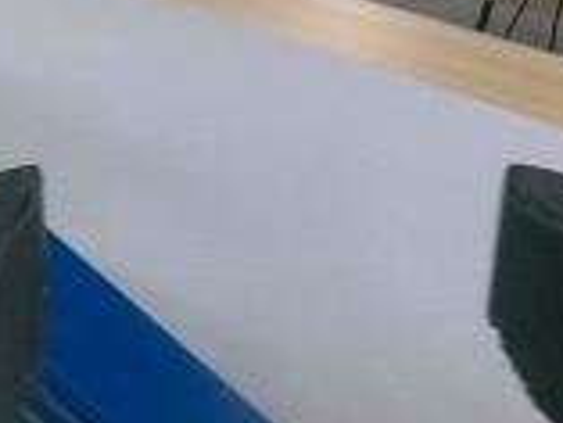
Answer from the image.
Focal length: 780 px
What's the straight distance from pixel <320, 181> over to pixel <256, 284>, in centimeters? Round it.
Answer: My estimate is 5 centimeters.
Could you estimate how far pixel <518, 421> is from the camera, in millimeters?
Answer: Estimated at 194 millimeters.
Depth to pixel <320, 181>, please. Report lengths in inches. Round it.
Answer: Depth: 10 inches.
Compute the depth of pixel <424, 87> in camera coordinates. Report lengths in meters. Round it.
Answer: About 0.31 meters.
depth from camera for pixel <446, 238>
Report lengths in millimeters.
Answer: About 245 millimeters.
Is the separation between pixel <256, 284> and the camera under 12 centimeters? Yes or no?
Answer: no
